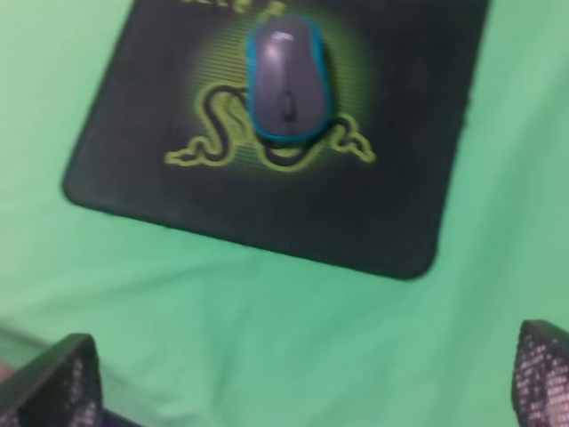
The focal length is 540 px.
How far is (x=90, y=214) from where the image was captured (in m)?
0.40

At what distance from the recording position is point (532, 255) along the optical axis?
368 mm

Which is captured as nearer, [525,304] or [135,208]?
[525,304]

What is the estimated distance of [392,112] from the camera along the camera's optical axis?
1.315 ft

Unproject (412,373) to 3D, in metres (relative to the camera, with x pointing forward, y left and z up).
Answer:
(0.354, -0.082, -0.103)

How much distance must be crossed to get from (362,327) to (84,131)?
0.25 metres

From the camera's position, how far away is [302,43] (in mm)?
381

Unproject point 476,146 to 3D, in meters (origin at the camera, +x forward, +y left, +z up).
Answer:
(0.390, -0.136, 0.049)

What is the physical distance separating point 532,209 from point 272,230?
180 mm

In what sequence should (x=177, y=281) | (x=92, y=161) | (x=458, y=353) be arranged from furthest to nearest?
(x=92, y=161)
(x=177, y=281)
(x=458, y=353)

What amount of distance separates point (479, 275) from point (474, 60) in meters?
0.16

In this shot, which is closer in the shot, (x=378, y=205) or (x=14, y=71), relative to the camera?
(x=378, y=205)

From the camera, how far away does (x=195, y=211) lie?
1.291 feet

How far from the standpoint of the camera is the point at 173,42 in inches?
16.94

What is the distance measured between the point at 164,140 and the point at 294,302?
0.515ft

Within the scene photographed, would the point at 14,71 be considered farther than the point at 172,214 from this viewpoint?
Yes

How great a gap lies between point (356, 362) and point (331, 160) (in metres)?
0.14

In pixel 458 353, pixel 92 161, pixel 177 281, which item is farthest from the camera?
pixel 92 161

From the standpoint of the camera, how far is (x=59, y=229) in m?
0.40

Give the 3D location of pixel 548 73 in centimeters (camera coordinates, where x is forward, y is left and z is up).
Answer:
(40.0, -19.1, 10.4)

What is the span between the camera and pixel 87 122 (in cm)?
41.9

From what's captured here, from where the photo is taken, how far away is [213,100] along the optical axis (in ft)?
1.36

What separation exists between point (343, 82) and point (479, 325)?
19.9 cm
